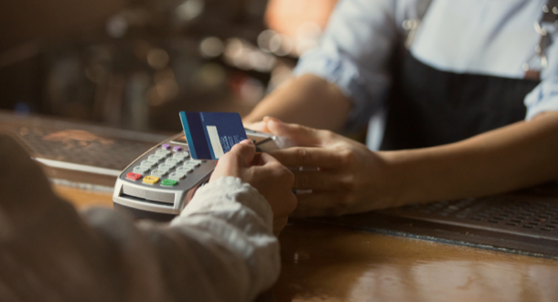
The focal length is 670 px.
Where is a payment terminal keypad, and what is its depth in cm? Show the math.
Location: (165, 167)
Endpoints: (126, 177), (204, 160)
Apparent size = √((204 - 126)² + (177 - 160)²) = 80 px
Physical size ≈ 9.0 cm
Distance from the camera = focal length · physical size / apparent size = 670 · 9.0 / 80 = 75.4 cm
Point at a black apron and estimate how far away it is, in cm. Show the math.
Location: (448, 105)
Endpoints: (388, 111), (538, 83)
Apparent size = √((538 - 388)² + (111 - 83)²) = 153 px
Physical size ≈ 28.0 cm
Distance from the camera = focal length · physical size / apparent size = 670 · 28.0 / 153 = 122.6 cm
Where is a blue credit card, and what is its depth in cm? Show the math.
Location: (211, 133)
Endpoints: (184, 133), (245, 132)
Apparent size = √((245 - 184)² + (133 - 132)²) = 61 px
Physical size ≈ 6.9 cm
Distance from the camera = focal length · physical size / apparent size = 670 · 6.9 / 61 = 75.8 cm
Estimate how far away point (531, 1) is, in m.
1.09
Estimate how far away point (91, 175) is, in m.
0.90
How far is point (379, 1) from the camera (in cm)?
125.4
